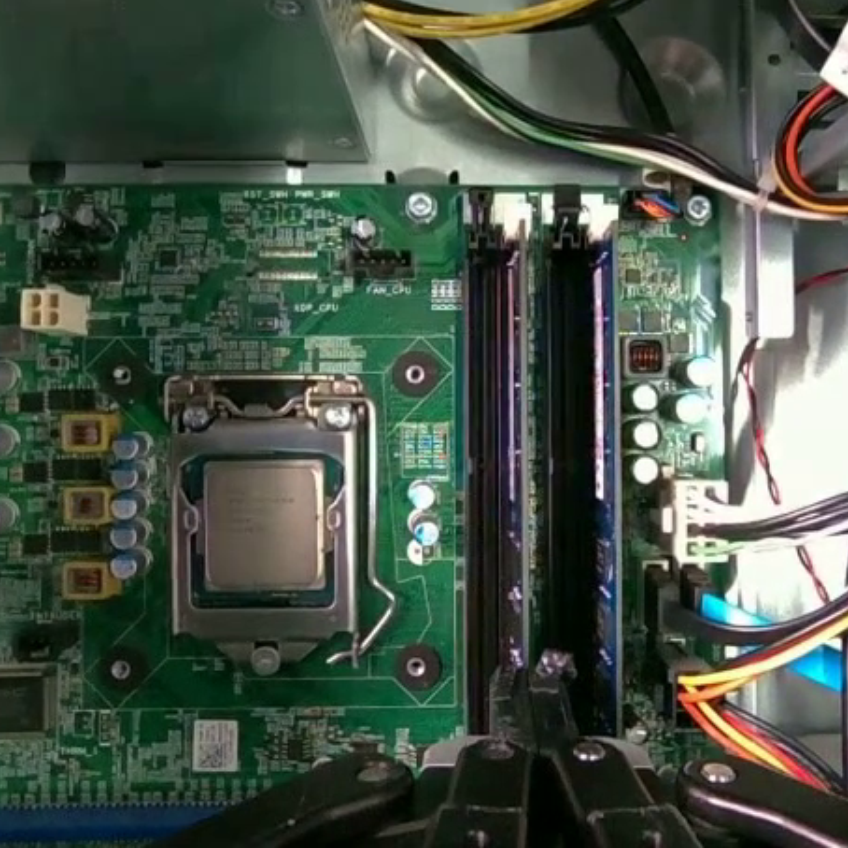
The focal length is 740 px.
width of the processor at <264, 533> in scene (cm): 3.1
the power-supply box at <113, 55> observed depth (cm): 14.2
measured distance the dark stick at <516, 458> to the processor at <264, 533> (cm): 6.6
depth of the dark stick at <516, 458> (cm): 18.6
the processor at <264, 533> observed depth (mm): 184
